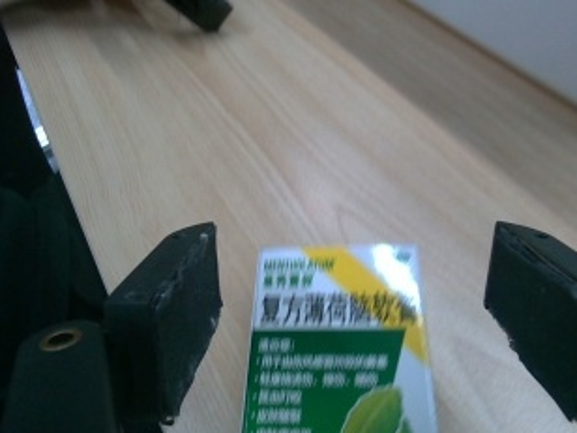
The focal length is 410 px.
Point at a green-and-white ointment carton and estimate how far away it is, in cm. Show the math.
Position in the image: (340, 375)
Endpoints: (251, 346), (426, 346)
Apparent size = 426 − 251 = 175 px
Physical size ≈ 4.5 cm
Depth = focal length × physical size / apparent size = 410 × 4.5 / 175 = 10.5 cm
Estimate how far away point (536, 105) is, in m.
0.199
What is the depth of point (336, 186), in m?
0.186
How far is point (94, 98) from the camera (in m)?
0.237
